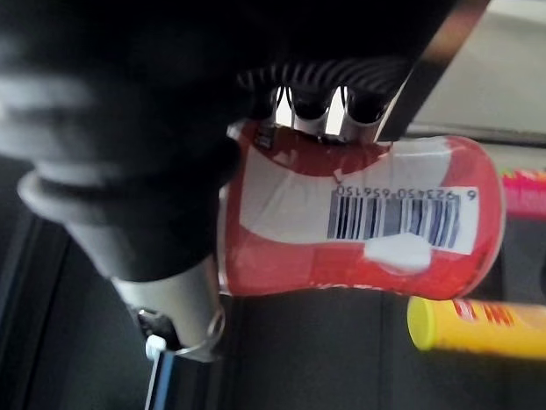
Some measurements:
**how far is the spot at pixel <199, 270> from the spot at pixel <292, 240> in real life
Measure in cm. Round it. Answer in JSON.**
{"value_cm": 3}

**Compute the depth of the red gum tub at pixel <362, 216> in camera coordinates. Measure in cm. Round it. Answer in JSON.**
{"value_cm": 9}

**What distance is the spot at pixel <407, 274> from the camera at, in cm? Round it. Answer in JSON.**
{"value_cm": 9}

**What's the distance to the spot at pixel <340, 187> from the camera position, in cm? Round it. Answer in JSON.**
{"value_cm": 9}

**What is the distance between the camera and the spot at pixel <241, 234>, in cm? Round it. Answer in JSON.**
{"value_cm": 9}

